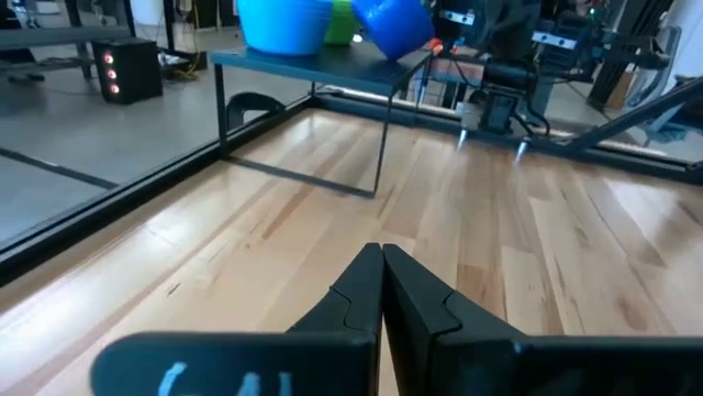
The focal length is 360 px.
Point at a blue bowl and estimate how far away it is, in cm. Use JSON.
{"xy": [283, 25], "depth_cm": 41.7}
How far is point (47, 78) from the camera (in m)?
3.359
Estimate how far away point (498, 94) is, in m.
0.638
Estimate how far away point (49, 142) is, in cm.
228.9
